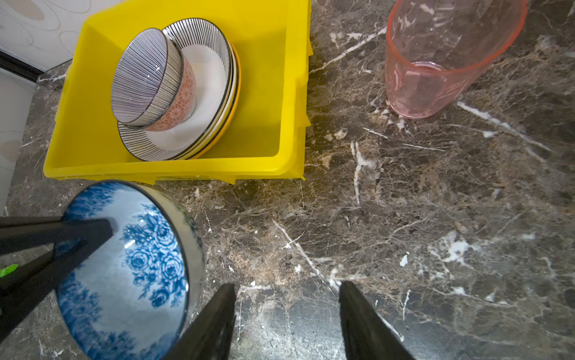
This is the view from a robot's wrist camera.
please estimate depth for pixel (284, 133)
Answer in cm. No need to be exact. 17 centimeters
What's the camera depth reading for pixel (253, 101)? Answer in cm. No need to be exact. 30 centimeters
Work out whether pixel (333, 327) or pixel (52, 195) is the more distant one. pixel (52, 195)
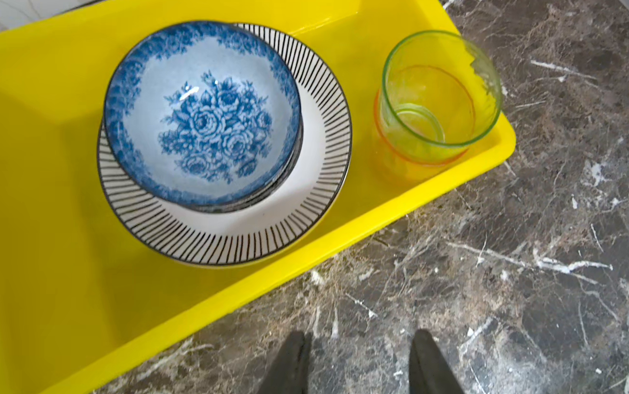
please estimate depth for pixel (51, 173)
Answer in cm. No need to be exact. 31 centimeters
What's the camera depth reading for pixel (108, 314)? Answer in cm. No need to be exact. 31 centimeters
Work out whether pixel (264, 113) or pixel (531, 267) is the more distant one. pixel (531, 267)
